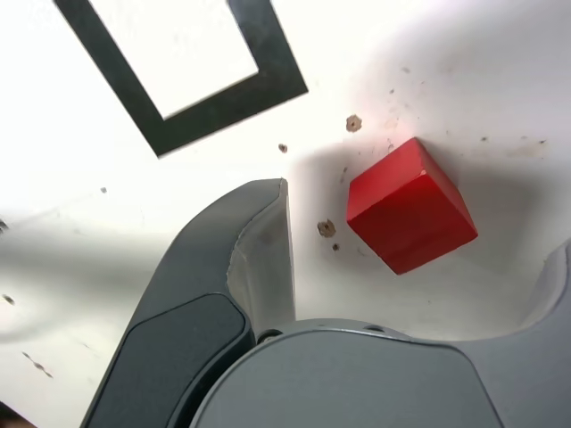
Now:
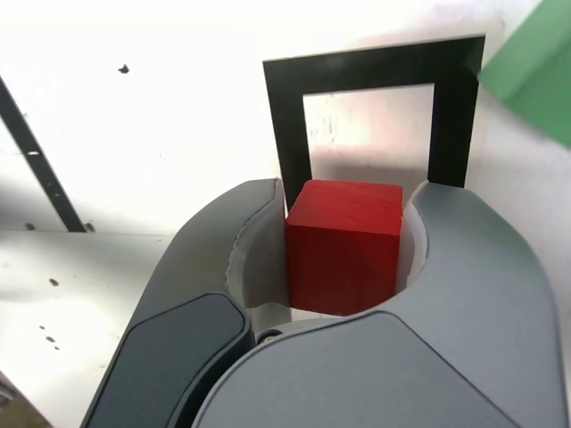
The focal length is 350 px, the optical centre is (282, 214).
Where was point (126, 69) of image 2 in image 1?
out of view
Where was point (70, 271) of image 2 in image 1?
[13, 281]
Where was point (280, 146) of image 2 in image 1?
[92, 53]
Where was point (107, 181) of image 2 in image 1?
out of view
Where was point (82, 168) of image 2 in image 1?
out of view
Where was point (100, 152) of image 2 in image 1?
out of view
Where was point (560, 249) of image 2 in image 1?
[421, 51]
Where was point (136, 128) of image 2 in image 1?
out of view
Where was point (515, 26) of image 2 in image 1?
out of view
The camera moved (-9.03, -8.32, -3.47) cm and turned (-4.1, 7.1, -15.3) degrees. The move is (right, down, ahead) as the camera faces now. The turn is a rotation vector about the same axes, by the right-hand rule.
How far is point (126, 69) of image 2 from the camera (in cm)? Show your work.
Same point in image 1: out of view, so can't triangulate
Depth by eye ~ 19.1 cm
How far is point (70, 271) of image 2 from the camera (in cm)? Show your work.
Same point in image 1: (13, 281)
Lens distortion: small
With the camera's turn undone = (13, 281) rotated by (4.1, -7.1, 15.3) degrees = (-68, 175)
Parallax in x = -68 - 70 = -138 px
Pixels from centre = -68 - 282 = -350 px
Depth = (focal length * move right - pixels from centre * move ahead) / parallax = (350 * (-9.03) - (-350) * (-3.47)) / (-138) = (-3160.5 - 1214.5) / (-138) = -4375 / (-138) = 31.7 cm
